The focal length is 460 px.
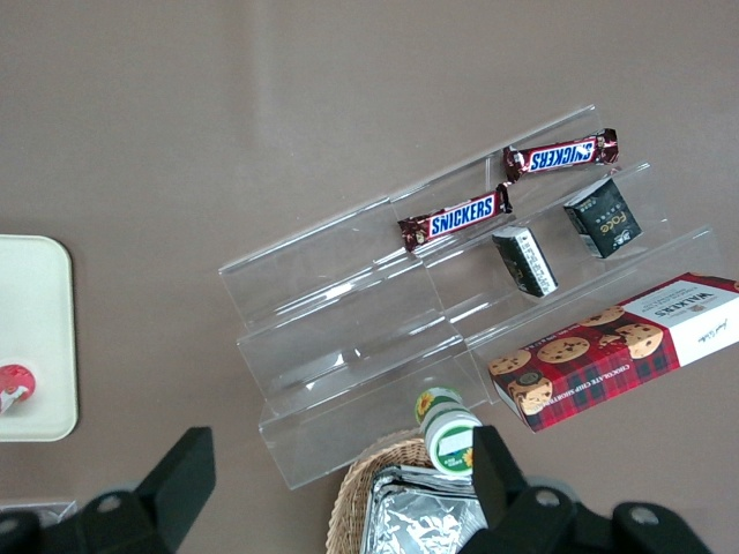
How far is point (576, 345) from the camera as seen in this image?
43.7 centimetres

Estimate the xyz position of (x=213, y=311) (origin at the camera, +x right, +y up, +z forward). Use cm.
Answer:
(-20.5, -4.7, 57.5)

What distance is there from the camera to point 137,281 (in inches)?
22.24

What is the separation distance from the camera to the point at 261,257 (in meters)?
0.567

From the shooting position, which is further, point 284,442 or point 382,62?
point 382,62

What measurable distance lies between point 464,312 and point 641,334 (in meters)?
0.232

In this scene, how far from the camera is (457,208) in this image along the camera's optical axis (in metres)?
0.516

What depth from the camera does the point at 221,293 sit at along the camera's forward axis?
1.879 ft

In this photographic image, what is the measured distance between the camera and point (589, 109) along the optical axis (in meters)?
0.575

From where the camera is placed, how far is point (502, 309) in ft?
1.934

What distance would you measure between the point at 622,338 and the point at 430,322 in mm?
206

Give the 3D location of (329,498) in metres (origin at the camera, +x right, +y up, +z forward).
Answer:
(-0.063, -0.299, 0.613)

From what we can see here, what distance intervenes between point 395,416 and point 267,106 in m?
0.394

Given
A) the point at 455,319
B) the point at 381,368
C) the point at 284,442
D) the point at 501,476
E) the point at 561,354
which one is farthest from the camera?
the point at 455,319

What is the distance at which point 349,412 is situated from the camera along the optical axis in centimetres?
51.8

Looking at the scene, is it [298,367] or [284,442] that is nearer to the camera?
[284,442]

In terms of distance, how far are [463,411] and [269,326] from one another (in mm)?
301

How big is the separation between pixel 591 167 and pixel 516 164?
0.100m

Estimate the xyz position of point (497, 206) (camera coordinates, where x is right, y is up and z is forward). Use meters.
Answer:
(0.138, 0.078, 0.525)

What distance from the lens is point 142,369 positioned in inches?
22.75

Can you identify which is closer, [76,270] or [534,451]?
[76,270]

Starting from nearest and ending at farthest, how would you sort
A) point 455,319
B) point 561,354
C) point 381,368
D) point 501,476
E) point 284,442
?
point 501,476 → point 561,354 → point 284,442 → point 381,368 → point 455,319

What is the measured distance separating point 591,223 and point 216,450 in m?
0.530
